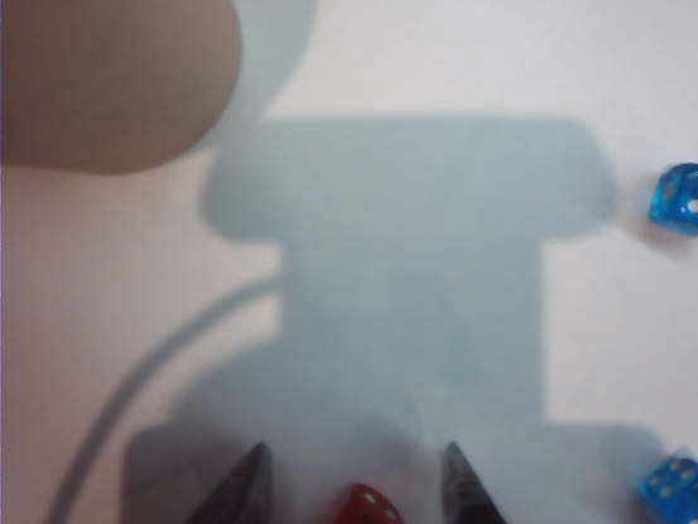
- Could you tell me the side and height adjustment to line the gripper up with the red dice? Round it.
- Slide 0 cm to the right and 2 cm down.
